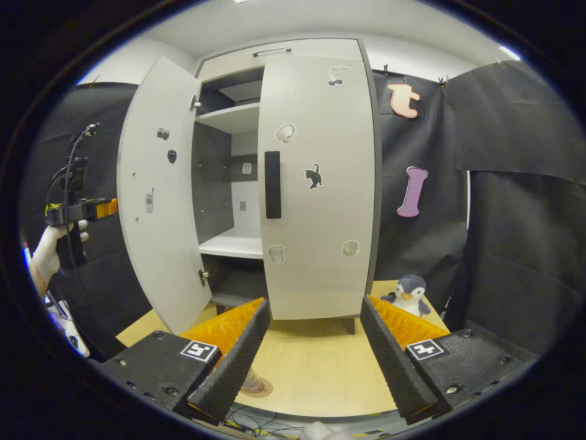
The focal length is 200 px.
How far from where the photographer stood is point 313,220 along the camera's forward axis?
43.2 cm

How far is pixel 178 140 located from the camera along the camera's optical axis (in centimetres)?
40.8

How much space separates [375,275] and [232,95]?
124.9 cm

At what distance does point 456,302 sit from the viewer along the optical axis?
2.519 ft

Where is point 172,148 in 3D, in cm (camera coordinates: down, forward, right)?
(-20.3, 39.2, -30.6)

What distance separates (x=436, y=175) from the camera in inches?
32.66

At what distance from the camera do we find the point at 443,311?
3.129 ft

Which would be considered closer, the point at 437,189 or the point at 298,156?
the point at 298,156

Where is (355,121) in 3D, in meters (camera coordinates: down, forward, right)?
(-0.251, 0.372, 0.134)

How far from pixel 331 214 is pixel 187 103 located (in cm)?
52.7

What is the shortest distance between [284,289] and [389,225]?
73.1 centimetres

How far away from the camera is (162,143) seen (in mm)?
349

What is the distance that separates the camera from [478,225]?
64.4cm

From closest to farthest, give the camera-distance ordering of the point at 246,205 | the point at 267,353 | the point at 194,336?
the point at 194,336 < the point at 267,353 < the point at 246,205

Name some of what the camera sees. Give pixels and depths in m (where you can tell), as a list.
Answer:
- cabinet (285, 55)
- table (316, 373): 0.381 m
- penguin toy (409, 295): 0.491 m
- shelves (232, 244): 0.582 m
- coaster (256, 386)

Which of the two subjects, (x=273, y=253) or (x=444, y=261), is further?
(x=444, y=261)

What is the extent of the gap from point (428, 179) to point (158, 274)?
1.21 metres

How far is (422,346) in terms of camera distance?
0.06 m
